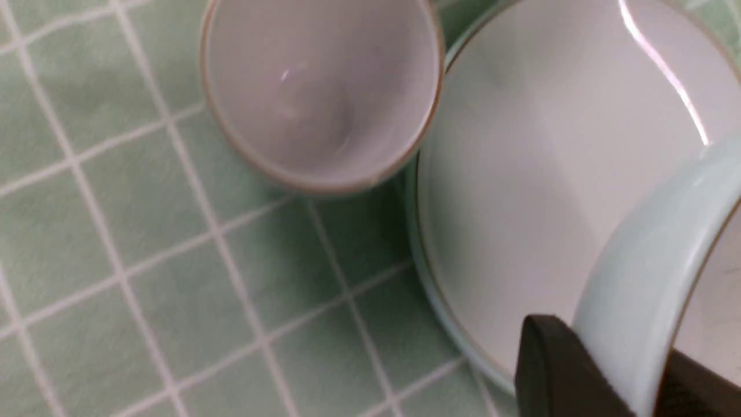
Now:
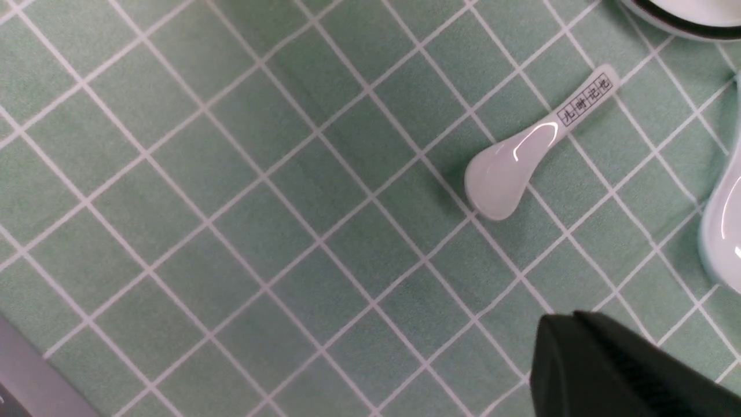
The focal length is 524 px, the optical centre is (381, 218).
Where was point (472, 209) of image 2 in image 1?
out of view
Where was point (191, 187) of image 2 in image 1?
out of view
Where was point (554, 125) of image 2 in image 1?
out of view
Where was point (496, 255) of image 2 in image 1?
out of view
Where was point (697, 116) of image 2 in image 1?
out of view
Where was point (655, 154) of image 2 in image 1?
out of view
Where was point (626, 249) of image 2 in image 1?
out of view
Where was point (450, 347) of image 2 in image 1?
out of view
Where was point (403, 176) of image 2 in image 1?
out of view
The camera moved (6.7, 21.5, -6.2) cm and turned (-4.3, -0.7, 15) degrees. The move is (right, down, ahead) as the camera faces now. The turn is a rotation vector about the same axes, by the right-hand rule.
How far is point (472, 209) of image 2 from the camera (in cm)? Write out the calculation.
In image 1: out of view, so can't triangulate
Depth by eye ≈ 31.6 cm
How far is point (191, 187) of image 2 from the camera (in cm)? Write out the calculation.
In image 1: out of view, so can't triangulate
Depth by eye ≈ 28.9 cm
